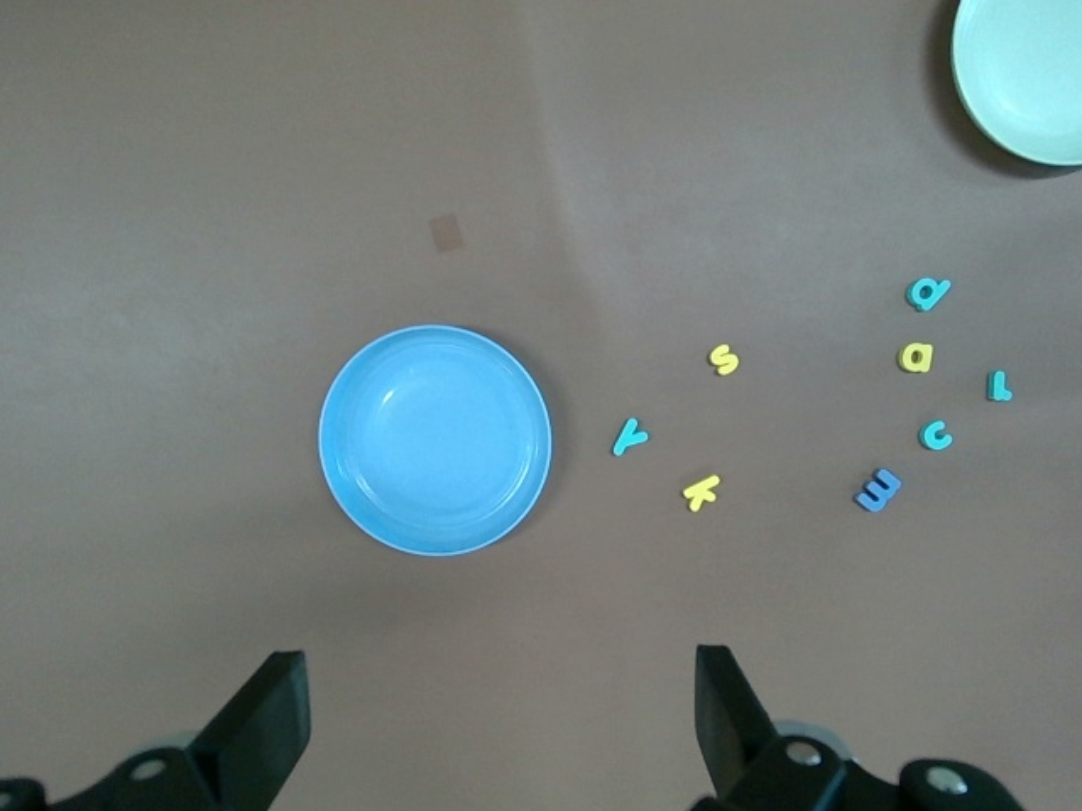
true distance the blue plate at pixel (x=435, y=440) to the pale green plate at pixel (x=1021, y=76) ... 22.6 inches.
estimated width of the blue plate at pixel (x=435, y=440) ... 7.8 inches.
